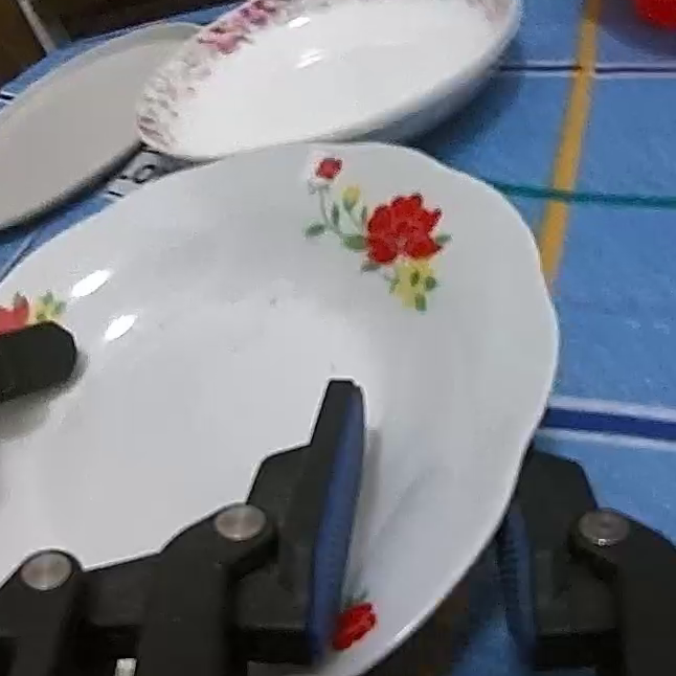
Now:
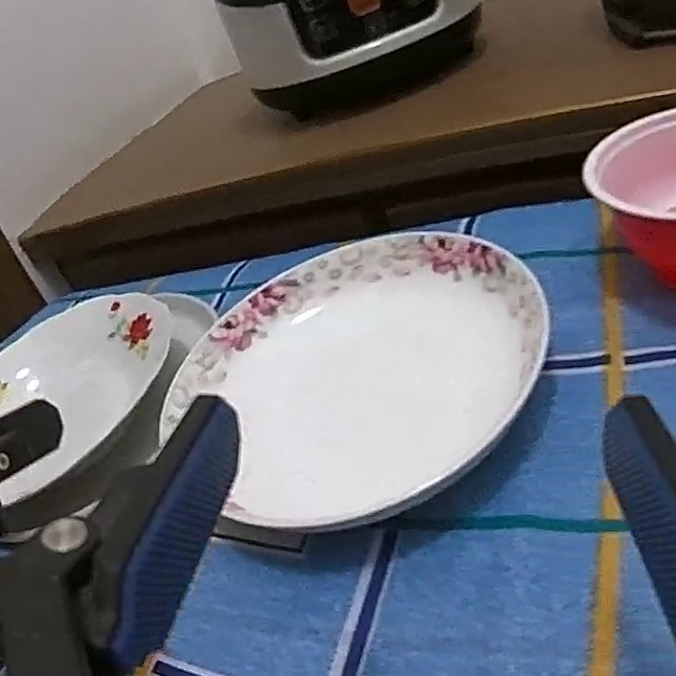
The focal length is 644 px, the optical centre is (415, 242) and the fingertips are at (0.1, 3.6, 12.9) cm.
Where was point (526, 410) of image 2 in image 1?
[486, 93]
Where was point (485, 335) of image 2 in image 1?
[456, 33]
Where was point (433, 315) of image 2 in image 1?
[412, 21]
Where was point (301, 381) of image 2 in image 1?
[279, 73]
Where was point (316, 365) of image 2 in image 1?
[295, 61]
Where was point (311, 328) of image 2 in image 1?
[296, 34]
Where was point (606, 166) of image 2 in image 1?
out of view
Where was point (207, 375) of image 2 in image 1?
[191, 71]
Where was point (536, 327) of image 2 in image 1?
[509, 21]
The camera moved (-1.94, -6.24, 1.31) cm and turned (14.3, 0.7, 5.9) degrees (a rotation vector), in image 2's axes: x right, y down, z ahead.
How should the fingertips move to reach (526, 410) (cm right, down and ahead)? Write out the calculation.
Same point in image 1: (486, 93)
Lens distortion: small
Corrected for the turn = (486, 93) rotated by (-14.3, -0.7, -5.9) degrees = (469, 250)
Disparity in y = 250 − 410 = -160 px
Pixels from centre = 250 − 242 = 8 px
Depth = (focal length × move down − pixels from centre × move ahead) ÷ disparity = (644 × (-6.24) − 8 × 1.31) ÷ (-160) = (-4018.56 − 10.48) ÷ (-160) = -4029.04 ÷ (-160) = 25.2 cm
Right of the camera ≈ 4.5 cm
Down from the camera ≈ 6.8 cm
Offset = (right, down, depth) − fingertips = (4.5, 6.8, 25.2) − (0.1, 3.6, 12.9) = (4.4, 3.2, 12.3) cm
Would the fingertips close on that exact spot? no
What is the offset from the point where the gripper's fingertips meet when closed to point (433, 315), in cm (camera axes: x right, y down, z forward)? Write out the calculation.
Same point in image 1: (412, 21)
Lens distortion: too large to triangulate
Depth by eye ≈ 30.2 cm
Right of the camera = (x − centre x) × depth ÷ focal length = (433 − 415) × 30.2 ÷ 644 = 0.8 cm
Down from the camera = (y − centre y) × depth ÷ focal length = (315 − 242) × 30.2 ÷ 644 = 3.4 cm
Offset = (right, down, depth) − fingertips = (0.8, 3.4, 30.2) − (0.1, 3.6, 12.9) = (0.7, -0.2, 17.3) cm
Would the fingertips close on that exact spot? no
